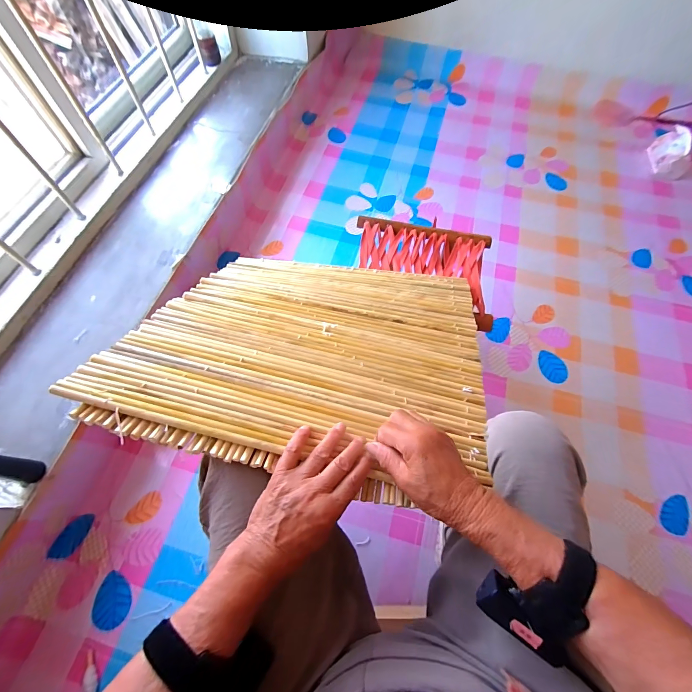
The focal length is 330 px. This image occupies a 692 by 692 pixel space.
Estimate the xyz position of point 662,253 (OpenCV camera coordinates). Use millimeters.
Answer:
(931, -271, 980)

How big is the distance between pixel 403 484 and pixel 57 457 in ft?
2.095

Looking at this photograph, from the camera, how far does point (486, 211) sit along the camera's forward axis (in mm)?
1045

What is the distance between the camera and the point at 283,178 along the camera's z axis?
3.550ft

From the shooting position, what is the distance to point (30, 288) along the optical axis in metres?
0.685

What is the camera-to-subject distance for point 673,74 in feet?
4.097

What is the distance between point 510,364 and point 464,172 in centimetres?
67.4

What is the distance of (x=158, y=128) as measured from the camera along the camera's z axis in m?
0.877

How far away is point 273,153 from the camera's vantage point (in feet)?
3.429

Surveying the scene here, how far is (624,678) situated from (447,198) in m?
1.101

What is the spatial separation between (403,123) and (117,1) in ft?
5.517

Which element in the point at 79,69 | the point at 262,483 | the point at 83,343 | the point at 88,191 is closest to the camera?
the point at 262,483

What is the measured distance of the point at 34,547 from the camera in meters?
0.594

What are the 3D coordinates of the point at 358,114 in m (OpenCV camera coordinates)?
(0.046, -0.837, 1.204)

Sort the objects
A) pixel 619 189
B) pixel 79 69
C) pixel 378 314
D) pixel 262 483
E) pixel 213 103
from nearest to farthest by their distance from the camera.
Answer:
pixel 262 483 → pixel 378 314 → pixel 213 103 → pixel 619 189 → pixel 79 69

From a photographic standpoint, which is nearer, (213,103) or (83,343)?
(83,343)

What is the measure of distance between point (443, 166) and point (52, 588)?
146.6 cm

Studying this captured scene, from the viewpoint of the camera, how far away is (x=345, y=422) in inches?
15.28

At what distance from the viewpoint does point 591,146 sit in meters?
1.185

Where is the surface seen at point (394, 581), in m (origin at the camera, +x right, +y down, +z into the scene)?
(0.095, 0.462, 0.652)

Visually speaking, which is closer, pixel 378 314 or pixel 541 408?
pixel 378 314

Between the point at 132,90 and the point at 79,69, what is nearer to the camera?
the point at 132,90

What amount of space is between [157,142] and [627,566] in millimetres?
1448
